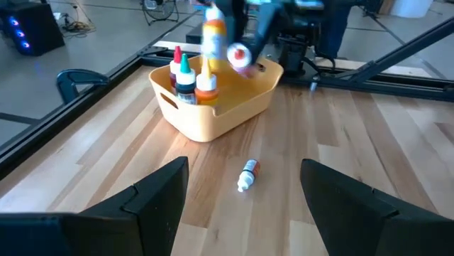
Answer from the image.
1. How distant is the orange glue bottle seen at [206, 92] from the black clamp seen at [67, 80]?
300 mm
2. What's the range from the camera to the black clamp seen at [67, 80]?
443 mm
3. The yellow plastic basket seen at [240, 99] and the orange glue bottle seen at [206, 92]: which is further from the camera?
the yellow plastic basket
